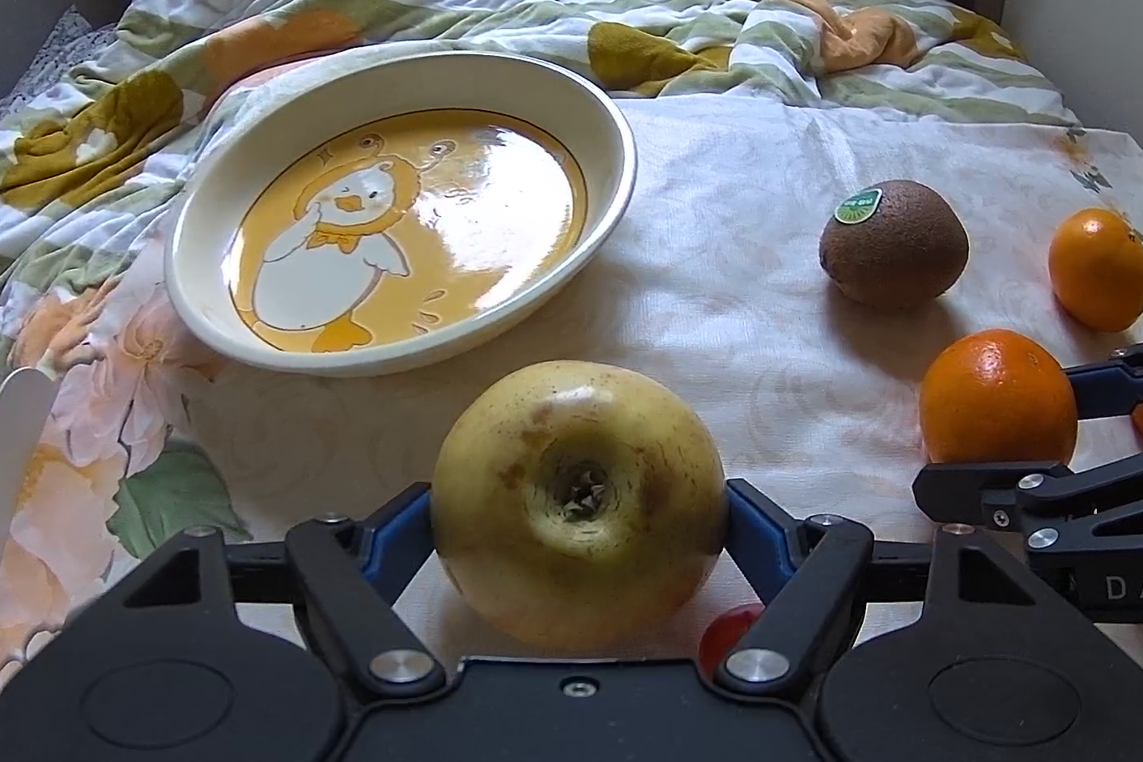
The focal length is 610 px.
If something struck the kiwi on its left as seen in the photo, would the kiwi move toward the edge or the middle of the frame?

The edge

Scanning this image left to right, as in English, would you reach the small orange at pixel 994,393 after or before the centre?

After

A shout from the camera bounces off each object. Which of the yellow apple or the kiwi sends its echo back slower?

The kiwi

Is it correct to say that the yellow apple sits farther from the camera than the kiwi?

No

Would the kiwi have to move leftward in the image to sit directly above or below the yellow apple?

Yes

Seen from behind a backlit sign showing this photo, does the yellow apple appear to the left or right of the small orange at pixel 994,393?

Right

